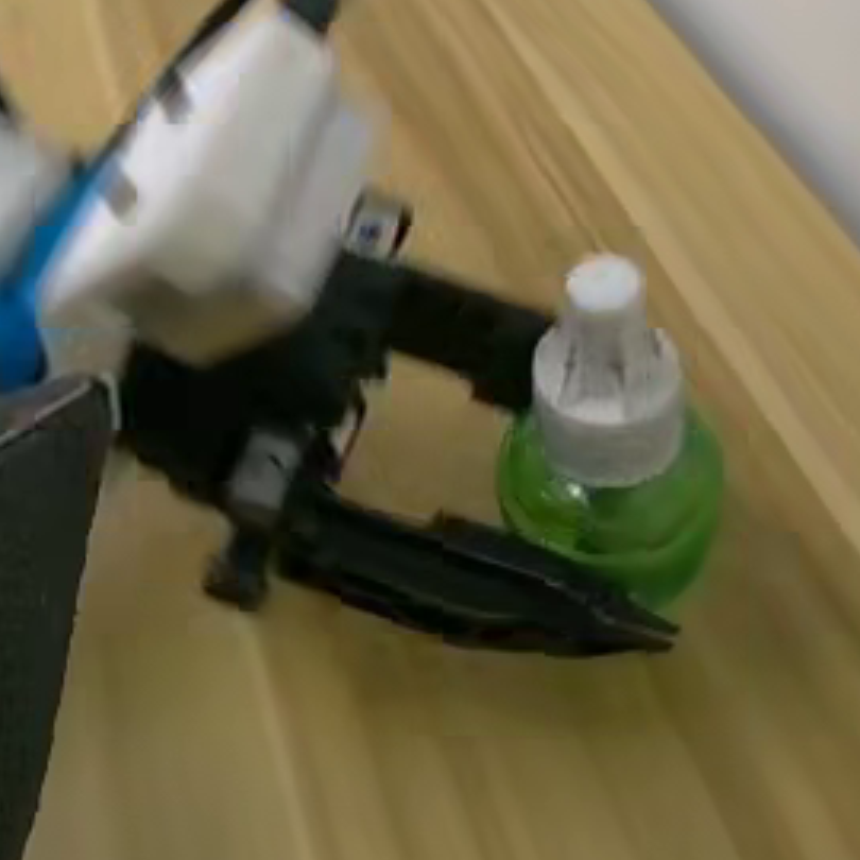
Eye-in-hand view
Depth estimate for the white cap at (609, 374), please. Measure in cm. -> The white cap at (609, 374) sits 25.3 cm from the camera.
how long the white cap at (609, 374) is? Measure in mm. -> From one end to the other, the white cap at (609, 374) is roughly 49 mm.
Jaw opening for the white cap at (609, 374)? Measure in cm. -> For the white cap at (609, 374), the width is 3.0 cm.
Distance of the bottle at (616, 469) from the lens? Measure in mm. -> Seen from the camera, the bottle at (616, 469) lies at a depth of 262 mm.
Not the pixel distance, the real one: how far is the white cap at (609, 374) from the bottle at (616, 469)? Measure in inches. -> The vector from the white cap at (609, 374) to the bottle at (616, 469) has a length of 0.9 in.
